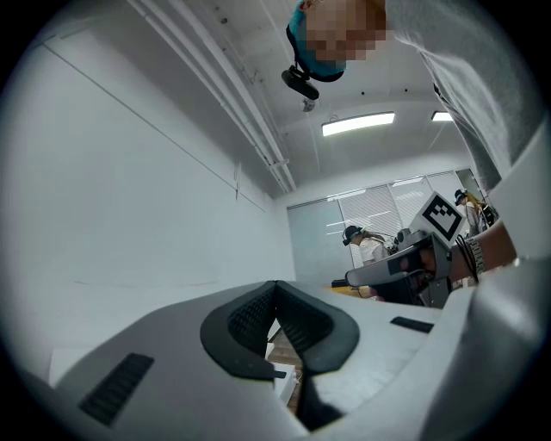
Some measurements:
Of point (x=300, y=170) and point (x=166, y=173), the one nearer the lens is point (x=166, y=173).
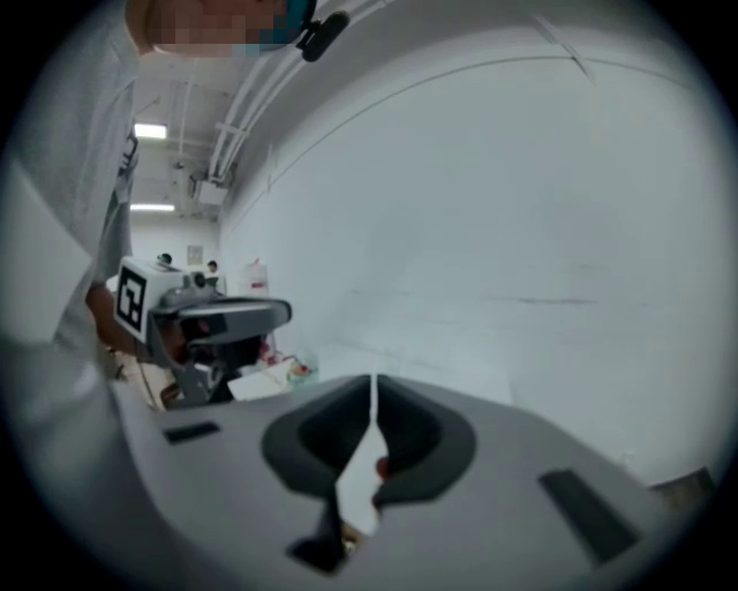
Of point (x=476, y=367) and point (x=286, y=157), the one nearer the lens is point (x=476, y=367).
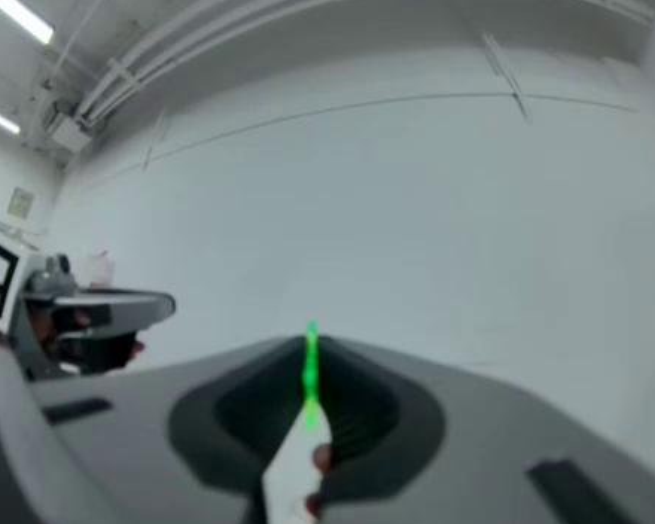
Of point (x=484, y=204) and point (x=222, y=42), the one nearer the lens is point (x=484, y=204).
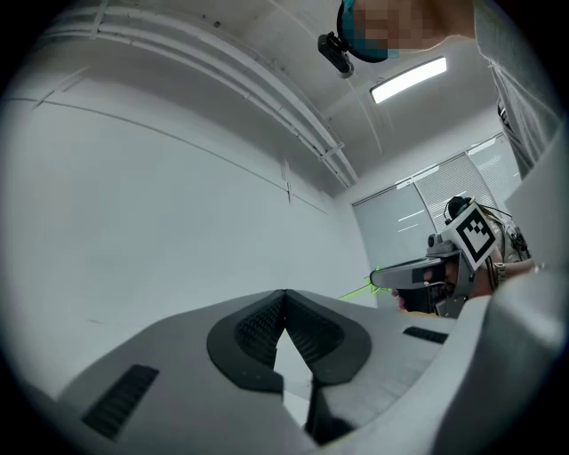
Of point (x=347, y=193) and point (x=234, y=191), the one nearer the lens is point (x=234, y=191).
